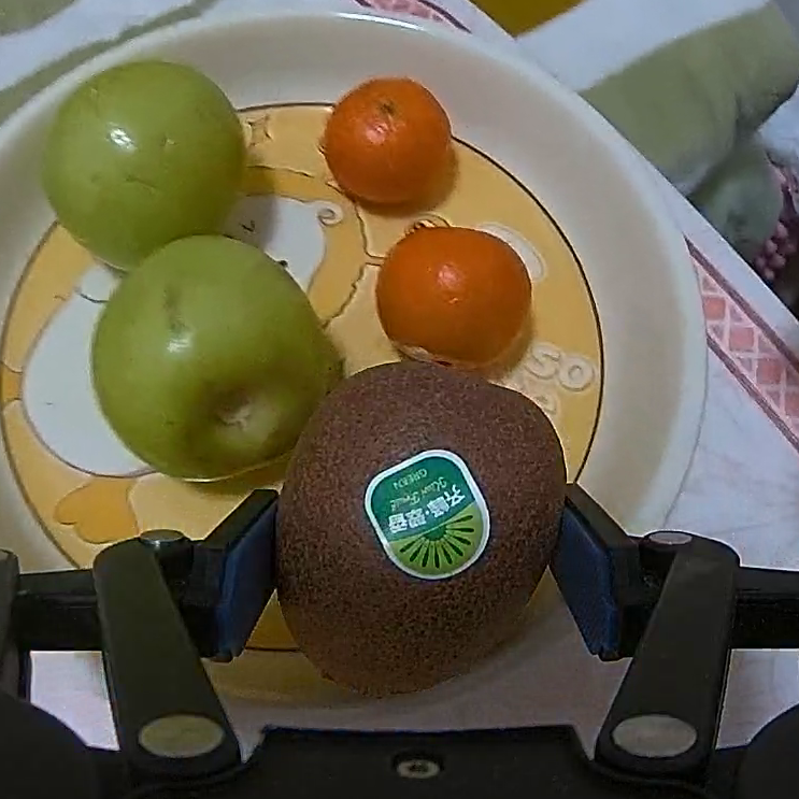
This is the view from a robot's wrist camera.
Q: I need the width of the stickered brown kiwi. [millimetres] Roughly is fine. Leave out the unit.
A: 47
Q: Pick the farther one: the cream plate or the stickered brown kiwi.
A: cream plate
